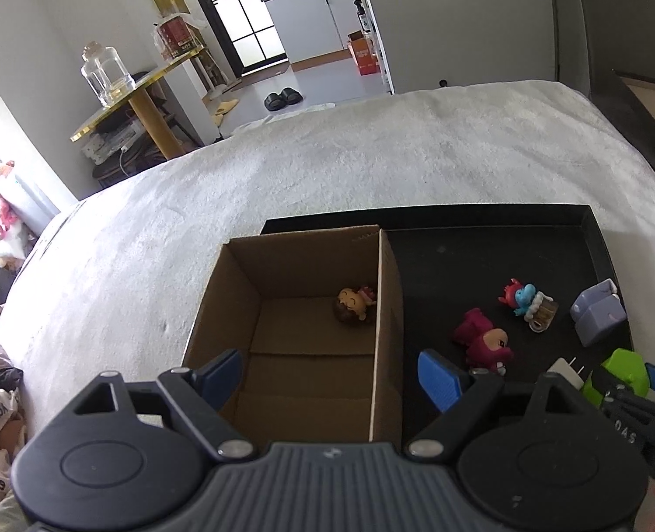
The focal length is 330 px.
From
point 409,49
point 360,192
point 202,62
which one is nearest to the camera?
point 360,192

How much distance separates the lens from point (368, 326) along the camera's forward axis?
0.307 m

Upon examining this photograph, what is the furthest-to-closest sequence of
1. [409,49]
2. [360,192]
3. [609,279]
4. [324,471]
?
[409,49] > [360,192] > [609,279] > [324,471]

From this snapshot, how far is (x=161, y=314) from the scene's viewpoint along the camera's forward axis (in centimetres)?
42.8

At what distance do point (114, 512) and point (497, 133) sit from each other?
23.47 inches

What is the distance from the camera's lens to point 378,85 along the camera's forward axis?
1.799 meters

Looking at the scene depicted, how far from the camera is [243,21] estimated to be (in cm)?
245.8

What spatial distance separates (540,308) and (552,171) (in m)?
0.250

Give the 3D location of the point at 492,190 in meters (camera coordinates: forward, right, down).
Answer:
(0.391, 0.223, -0.104)

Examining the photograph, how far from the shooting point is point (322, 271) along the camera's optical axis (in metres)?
0.311

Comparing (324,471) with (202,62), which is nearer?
(324,471)

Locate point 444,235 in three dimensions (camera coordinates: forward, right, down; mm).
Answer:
(358, 135, -35)

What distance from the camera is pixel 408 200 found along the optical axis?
0.425 meters

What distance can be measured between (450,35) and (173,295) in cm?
157.8

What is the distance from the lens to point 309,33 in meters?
2.202

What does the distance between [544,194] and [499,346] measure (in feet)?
0.825

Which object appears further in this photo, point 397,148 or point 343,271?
point 397,148

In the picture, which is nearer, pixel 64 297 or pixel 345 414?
pixel 345 414

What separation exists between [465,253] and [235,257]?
0.803 ft

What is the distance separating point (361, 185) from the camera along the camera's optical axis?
0.478m

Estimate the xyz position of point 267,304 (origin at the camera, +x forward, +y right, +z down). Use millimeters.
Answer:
(357, -67, 43)

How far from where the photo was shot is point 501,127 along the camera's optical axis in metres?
0.467

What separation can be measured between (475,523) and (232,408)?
0.974ft
